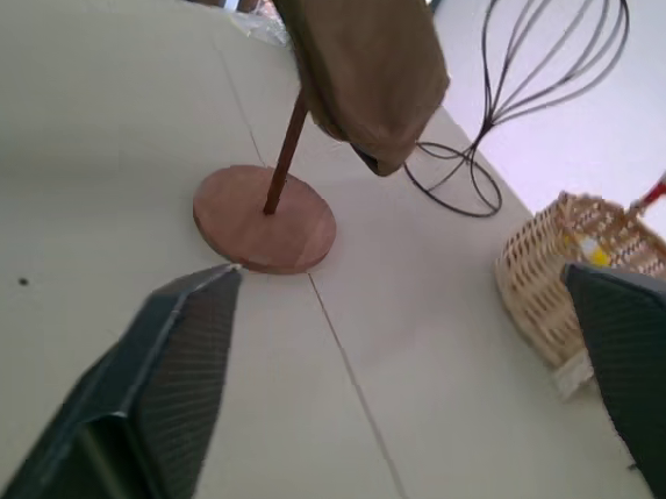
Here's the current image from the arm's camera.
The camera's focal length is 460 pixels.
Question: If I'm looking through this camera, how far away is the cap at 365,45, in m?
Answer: roughly 0.295 meters

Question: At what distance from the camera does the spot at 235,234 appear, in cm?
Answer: roughly 42.8 centimeters

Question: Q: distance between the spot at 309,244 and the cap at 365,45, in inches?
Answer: roughly 8.3 inches

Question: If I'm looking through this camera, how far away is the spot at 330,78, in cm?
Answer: roughly 28.5 centimeters

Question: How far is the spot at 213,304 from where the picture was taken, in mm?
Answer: roughly 84 millimeters

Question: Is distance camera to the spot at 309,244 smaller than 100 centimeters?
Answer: yep

